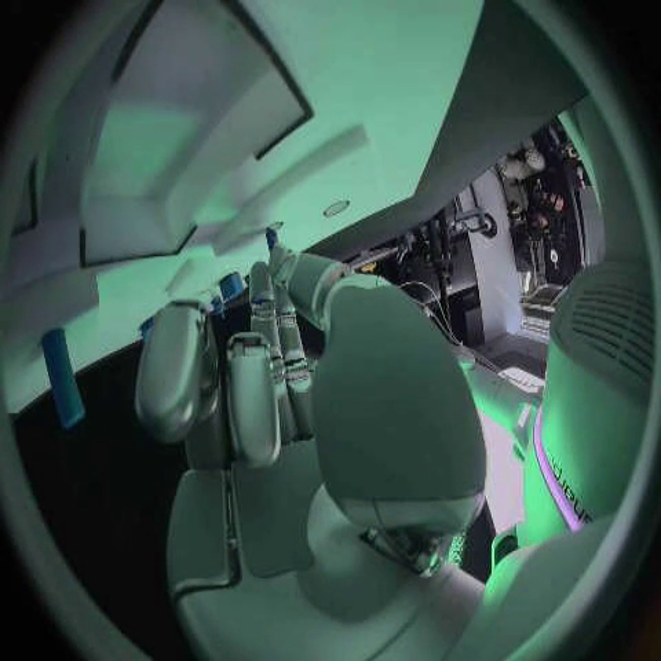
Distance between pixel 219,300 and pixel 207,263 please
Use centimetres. ~9.0 centimetres.
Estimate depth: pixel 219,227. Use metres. ~0.093 metres.
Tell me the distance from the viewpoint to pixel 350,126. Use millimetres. ~63 millimetres.
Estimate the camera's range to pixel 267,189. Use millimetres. ~84 millimetres.
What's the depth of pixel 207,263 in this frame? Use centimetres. ~12.3 centimetres.
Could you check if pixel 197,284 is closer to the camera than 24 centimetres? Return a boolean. True
